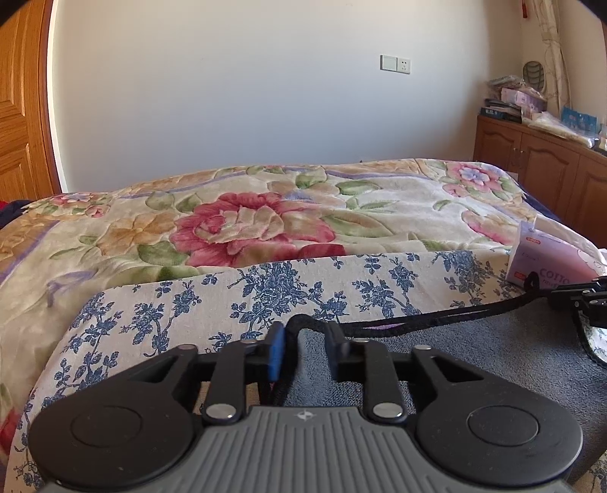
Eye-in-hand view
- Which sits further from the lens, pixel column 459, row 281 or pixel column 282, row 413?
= pixel column 459, row 281
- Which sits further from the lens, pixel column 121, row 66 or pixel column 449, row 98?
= pixel column 449, row 98
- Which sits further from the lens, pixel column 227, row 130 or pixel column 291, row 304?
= pixel column 227, row 130
